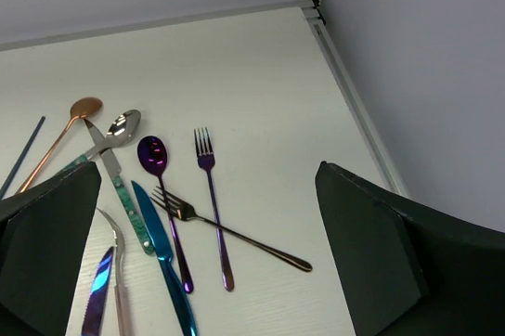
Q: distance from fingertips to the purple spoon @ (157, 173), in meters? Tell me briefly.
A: approx 0.355m
